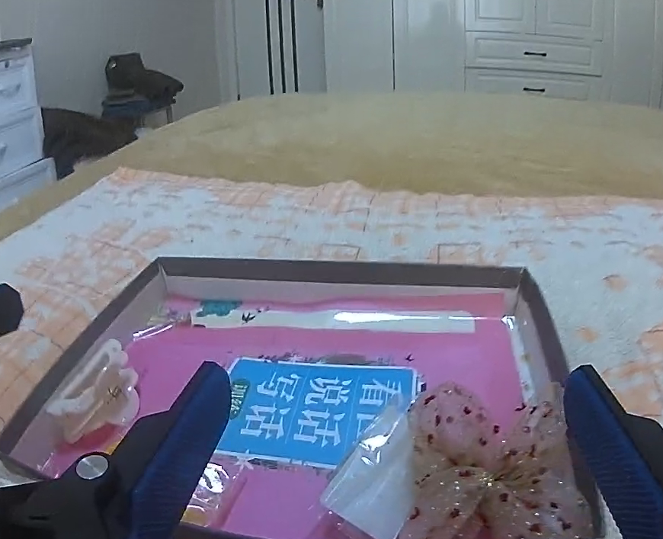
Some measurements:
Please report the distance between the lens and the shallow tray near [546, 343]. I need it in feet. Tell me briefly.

0.9 ft or so.

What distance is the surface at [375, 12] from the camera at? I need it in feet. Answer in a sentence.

I'd say 7.6 ft.

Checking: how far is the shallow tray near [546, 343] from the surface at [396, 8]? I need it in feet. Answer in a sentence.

My estimate is 8.3 ft.

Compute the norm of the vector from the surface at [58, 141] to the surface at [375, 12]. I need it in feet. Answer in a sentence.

I'd say 5.9 ft.

